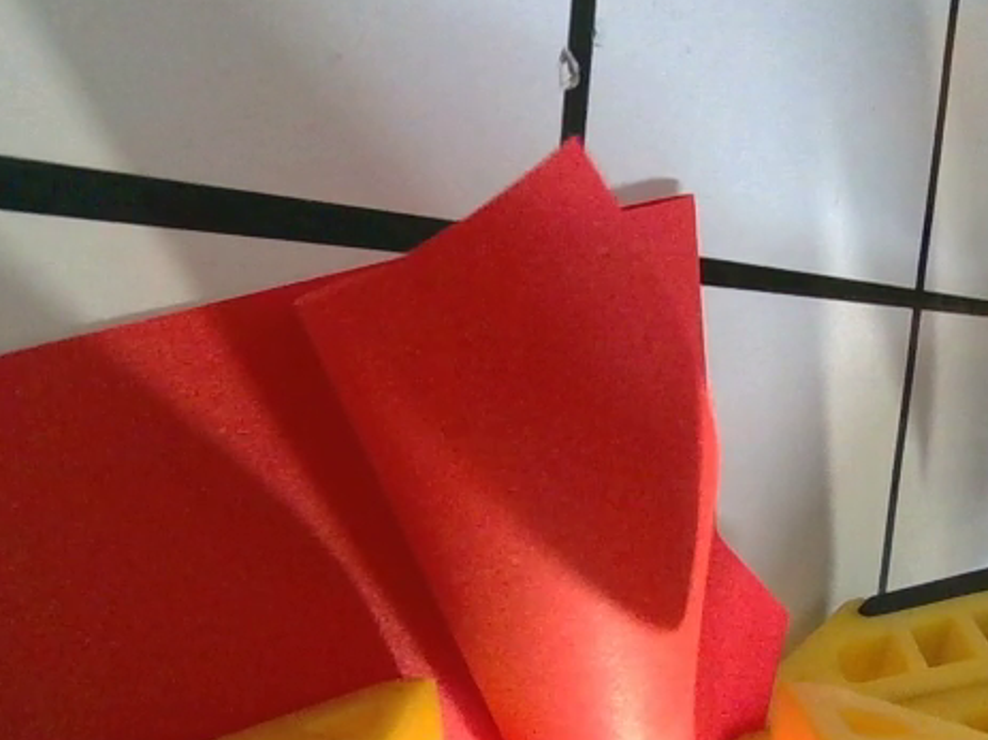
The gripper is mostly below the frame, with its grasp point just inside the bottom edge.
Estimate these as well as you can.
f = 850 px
Q: Which way should I jog the tool to line it up with the red sheet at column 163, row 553, left or right?
A: Left.
